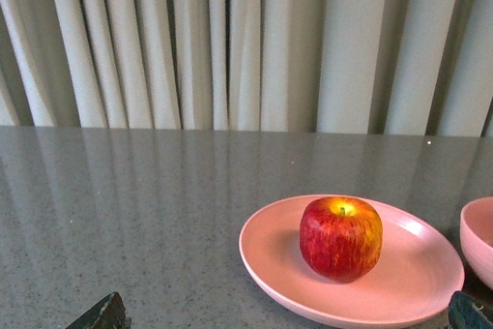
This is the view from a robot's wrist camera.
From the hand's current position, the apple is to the right.
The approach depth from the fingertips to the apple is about 0.17 metres.
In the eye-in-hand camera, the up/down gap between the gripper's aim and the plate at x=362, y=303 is 0.15 metres down.
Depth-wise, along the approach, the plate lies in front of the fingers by 0.16 metres.
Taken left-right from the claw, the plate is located 0.09 metres right.
